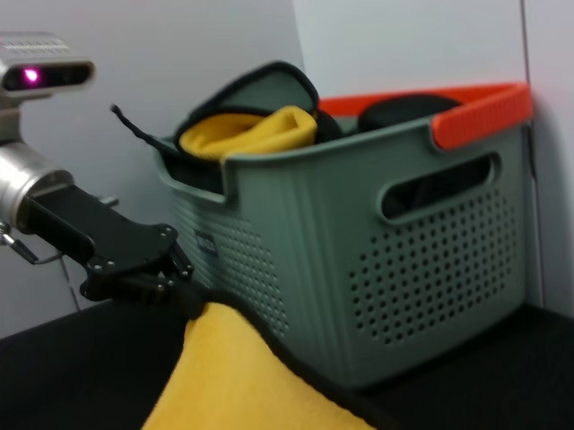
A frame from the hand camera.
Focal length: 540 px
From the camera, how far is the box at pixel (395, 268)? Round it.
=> around 39 centimeters
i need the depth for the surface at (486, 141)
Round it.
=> around 41 centimeters
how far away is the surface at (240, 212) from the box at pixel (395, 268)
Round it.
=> around 12 centimeters
